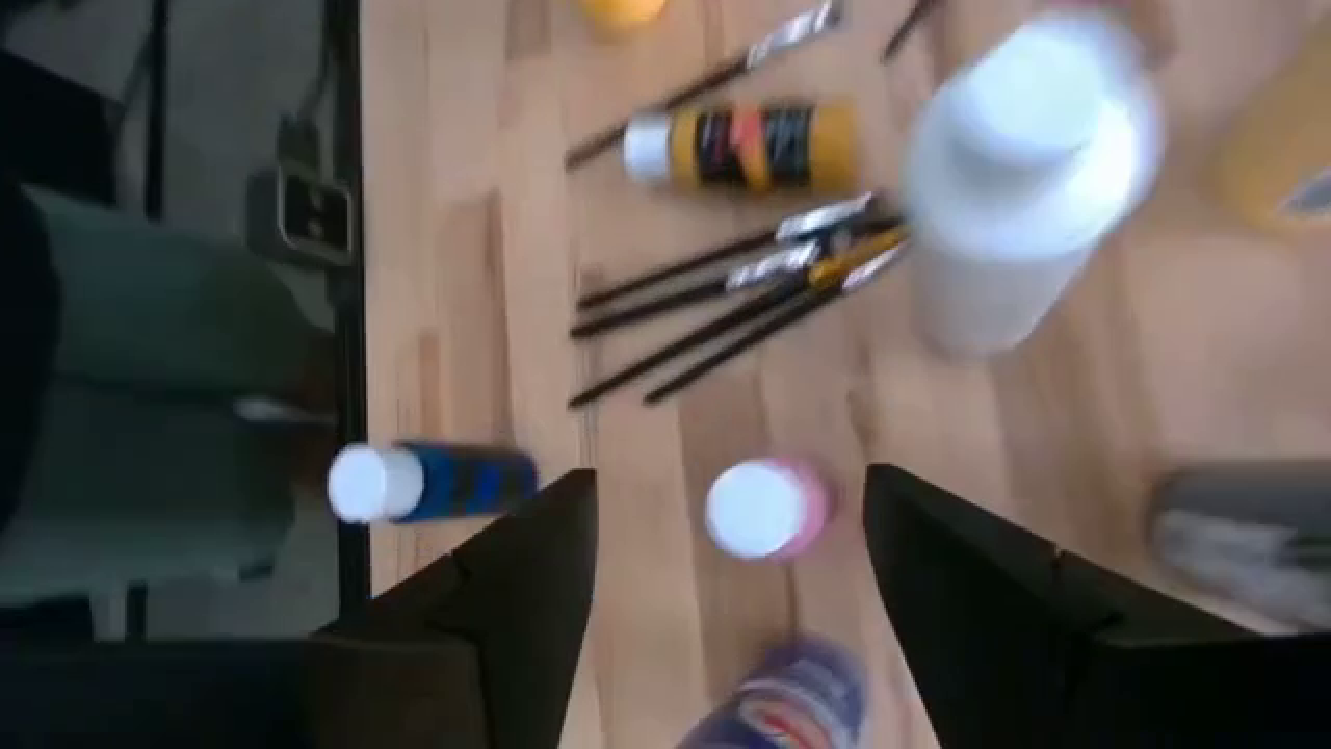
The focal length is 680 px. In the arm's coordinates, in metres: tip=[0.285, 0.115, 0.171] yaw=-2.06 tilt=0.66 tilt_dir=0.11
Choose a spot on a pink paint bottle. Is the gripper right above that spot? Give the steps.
Pink paint bottle: at (770, 498)
Going straight down, the gripper lands at: (884, 489)
Error right in the picture ≈ -0.019 m
Error up in the picture ≈ -0.002 m
Picture right, in the arm's axes = (cos(yaw), sin(yaw)) = (cos(-2.06), sin(-2.06)) = (-0.470, -0.883)
Picture up, in the arm's axes = (-sin(yaw), cos(yaw)) = (0.883, -0.470)
Move = error right × picture right + error up × picture up = -0.019 × (-0.470, -0.883) + (-0.002) × (0.883, -0.470) = (0.007, 0.018) m
Target = tip + move = (0.285, 0.115) + (0.007, 0.018) = (0.292, 0.133) m
Length of the move = √(0.007² + 0.018²) = 0.019 m
Lined up (within 0.02 m)? 0.019 < 0.02, so yes
